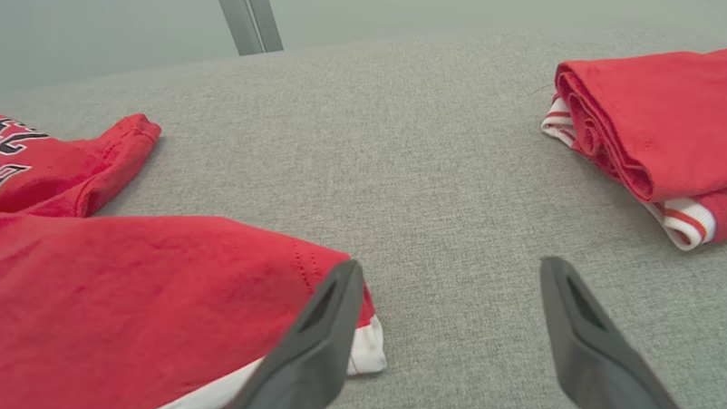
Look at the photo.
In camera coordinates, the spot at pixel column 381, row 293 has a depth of 7.8 inches.
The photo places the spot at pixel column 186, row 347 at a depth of 6.9 inches.
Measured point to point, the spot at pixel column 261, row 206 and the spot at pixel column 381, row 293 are 3.6 inches apart.
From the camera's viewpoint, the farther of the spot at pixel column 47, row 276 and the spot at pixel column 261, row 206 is the spot at pixel column 261, row 206.
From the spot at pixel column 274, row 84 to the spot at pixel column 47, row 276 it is 9.4 inches.
